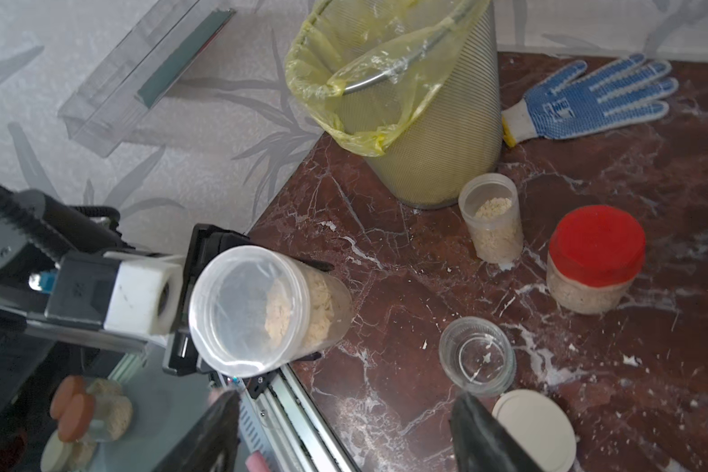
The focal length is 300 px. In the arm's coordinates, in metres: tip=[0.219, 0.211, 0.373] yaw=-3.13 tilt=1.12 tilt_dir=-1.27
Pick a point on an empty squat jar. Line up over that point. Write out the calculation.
Empty squat jar: pixel (477, 356)
Where the gripper would land: (501, 434)
Offset right in the image ≈ -0.009 m
Offset up in the image ≈ 0.082 m
Image right, in the arm's axes = (cos(yaw), sin(yaw)) = (cos(-3.13), sin(-3.13)) = (-1.000, -0.012)
Image up, in the arm's axes = (-sin(yaw), cos(yaw)) = (0.012, -1.000)
Move = offset right × image right + offset up × image up = -0.009 × (-1.000, -0.012) + 0.082 × (0.012, -1.000) = (0.010, -0.082) m
New position = tip + move = (0.219, 0.211) + (0.010, -0.082) = (0.229, 0.129) m
Distance to move = √(0.010² + (-0.082)²) = 0.083 m
Already lined up (within 0.02 m)? 0.083 ≥ 0.02, so no
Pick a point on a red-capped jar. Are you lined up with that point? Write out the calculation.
Red-capped jar: pixel (595, 258)
Where the gripper would land: (501, 434)
Offset right in the image ≈ 0.126 m
Offset up in the image ≈ 0.125 m
Image right, in the arm's axes = (cos(yaw), sin(yaw)) = (cos(-3.13), sin(-3.13)) = (-1.000, -0.012)
Image up, in the arm's axes = (-sin(yaw), cos(yaw)) = (0.012, -1.000)
Move = offset right × image right + offset up × image up = 0.126 × (-1.000, -0.012) + 0.125 × (0.012, -1.000) = (-0.124, -0.127) m
New position = tip + move = (0.219, 0.211) + (-0.124, -0.127) = (0.095, 0.084) m
Distance to move = √((-0.124)² + (-0.127)²) = 0.177 m
Lined up (within 0.02 m)? 0.177 ≥ 0.02, so no
